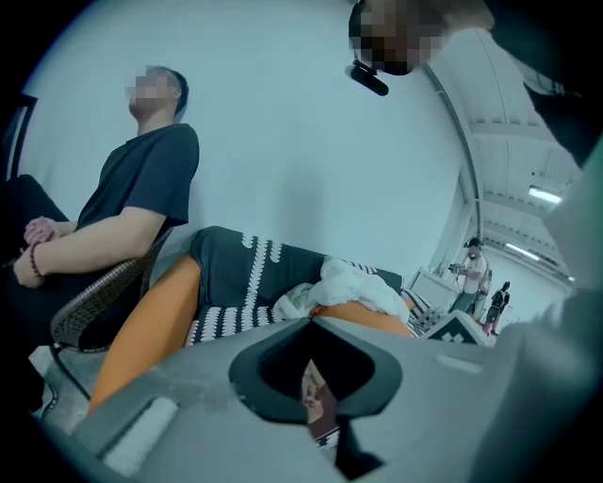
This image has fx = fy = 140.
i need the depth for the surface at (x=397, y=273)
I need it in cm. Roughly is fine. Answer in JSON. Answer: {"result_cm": 111}
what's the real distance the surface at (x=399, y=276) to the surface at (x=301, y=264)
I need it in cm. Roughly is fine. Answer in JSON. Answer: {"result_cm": 94}
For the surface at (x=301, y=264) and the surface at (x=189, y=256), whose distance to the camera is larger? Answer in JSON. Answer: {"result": "surface at (x=301, y=264)"}
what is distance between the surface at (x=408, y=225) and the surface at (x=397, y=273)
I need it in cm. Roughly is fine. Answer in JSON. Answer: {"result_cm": 42}
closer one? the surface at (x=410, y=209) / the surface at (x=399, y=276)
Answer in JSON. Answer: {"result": "surface at (x=410, y=209)"}
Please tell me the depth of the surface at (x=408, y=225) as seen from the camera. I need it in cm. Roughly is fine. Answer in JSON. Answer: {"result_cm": 96}
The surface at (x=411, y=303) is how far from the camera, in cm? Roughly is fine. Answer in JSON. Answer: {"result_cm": 94}
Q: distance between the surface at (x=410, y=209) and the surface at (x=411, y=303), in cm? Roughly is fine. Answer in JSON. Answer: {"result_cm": 73}
